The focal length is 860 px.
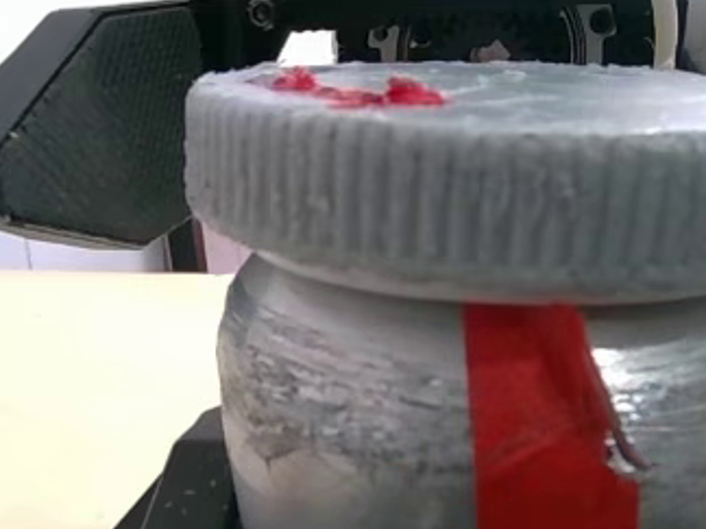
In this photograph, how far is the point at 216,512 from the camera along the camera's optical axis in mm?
67

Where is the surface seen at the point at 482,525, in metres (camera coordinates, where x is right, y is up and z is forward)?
(0.008, -0.017, 0.054)

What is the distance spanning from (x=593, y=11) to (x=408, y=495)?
90mm

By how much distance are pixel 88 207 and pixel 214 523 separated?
0.129 ft

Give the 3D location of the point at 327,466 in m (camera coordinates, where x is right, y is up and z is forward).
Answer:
(-0.002, -0.014, 0.057)

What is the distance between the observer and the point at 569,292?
53mm

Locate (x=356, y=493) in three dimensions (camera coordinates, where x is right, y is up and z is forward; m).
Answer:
(0.000, -0.015, 0.057)

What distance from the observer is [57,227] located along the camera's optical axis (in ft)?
0.292

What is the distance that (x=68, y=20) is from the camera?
9.3cm

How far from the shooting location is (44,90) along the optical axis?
86 mm

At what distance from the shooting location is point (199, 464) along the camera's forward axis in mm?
73

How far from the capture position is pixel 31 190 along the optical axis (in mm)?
85

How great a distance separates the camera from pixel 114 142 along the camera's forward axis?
0.094 meters

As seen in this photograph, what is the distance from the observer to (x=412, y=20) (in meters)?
0.131

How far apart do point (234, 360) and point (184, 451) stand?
0.053 ft

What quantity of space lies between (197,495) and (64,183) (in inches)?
1.42

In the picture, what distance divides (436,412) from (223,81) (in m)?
0.029
